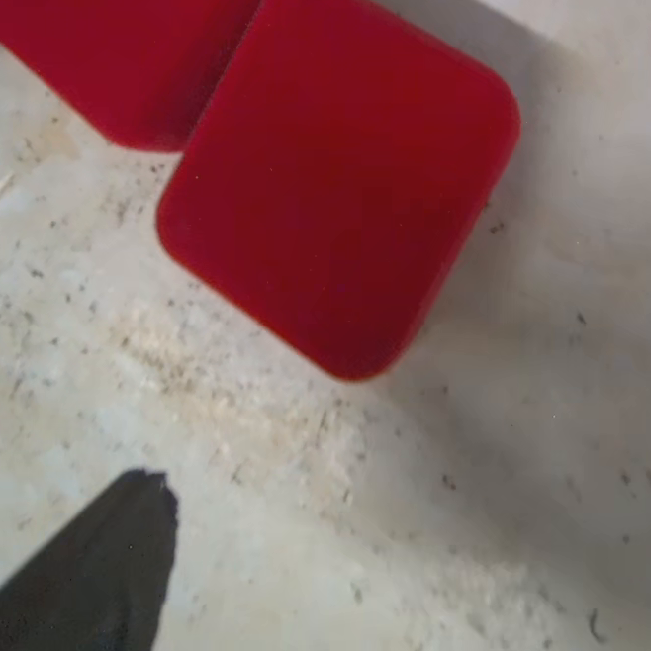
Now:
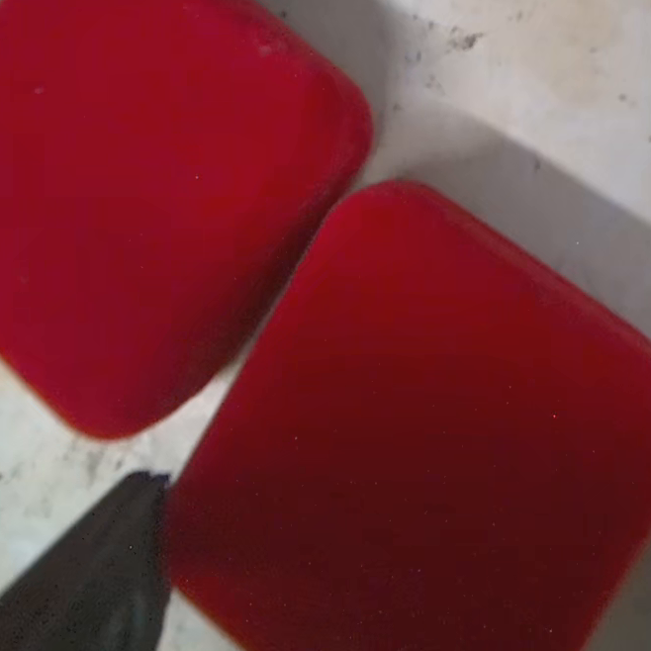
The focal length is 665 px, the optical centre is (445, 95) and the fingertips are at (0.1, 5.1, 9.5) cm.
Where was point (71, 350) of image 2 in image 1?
[109, 82]
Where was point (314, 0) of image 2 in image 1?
out of view
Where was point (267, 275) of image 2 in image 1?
[246, 37]
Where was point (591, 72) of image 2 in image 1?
out of view
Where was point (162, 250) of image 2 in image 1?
[172, 11]
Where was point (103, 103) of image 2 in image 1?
out of view
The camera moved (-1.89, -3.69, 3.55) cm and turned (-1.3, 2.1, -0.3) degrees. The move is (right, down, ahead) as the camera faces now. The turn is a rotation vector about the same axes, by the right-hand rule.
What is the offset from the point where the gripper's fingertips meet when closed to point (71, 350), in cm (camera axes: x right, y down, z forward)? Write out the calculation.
Same point in image 1: (109, 82)
Lens distortion: small
Corrected for the turn = (109, 82) rotated by (1.3, -2.1, 0.3) degrees = (78, 65)
Parallax in y = 65 − 350 = -285 px
Pixels from centre = 65 − 95 = -30 px
Depth = (focal length × move down − pixels from centre × move ahead) ÷ parallax = (665 × (-3.69) − (-30) × 3.55) ÷ (-285) = (-2453.85 − (-106.5)) ÷ (-285) = -2347.35 ÷ (-285) = 8.2 cm
Right of the camera ≈ -4.6 cm
Down from the camera ≈ 2.9 cm
From the fingertips = (right, down, depth) − fingertips = (-4.6, 2.9, 8.2) − (0.1, 5.1, 9.5) = (-4.7, -2.2, -1.3) cm
Between the fingers? no
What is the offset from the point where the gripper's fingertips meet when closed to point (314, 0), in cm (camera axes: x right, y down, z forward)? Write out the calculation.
Same point in image 1: out of view, so can't triangulate
Depth ≈ 11.0 cm
Right of the camera = (x − centre x) × depth ÷ focal length = (314 − 445) × 11.0 ÷ 665 = -2.2 cm
Down from the camera = (y − centre y) × depth ÷ focal length = (0 − 95) × 11.0 ÷ 665 = -1.6 cm
From the fingertips = (right, down, depth) − fingertips = (-2.2, -1.6, 11.0) − (0.1, 5.1, 9.5) = (-2.3, -6.7, 1.5) cm
Between the fingers? no
